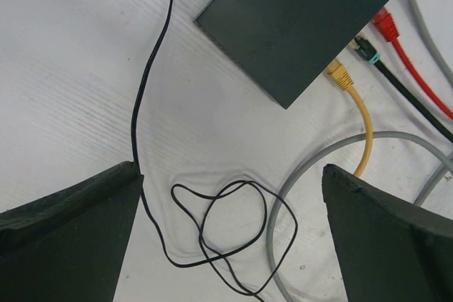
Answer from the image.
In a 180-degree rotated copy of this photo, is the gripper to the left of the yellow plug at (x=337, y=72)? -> no
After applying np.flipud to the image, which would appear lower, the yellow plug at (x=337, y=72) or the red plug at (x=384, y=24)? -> the red plug
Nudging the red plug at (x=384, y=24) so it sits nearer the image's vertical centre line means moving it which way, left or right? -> left
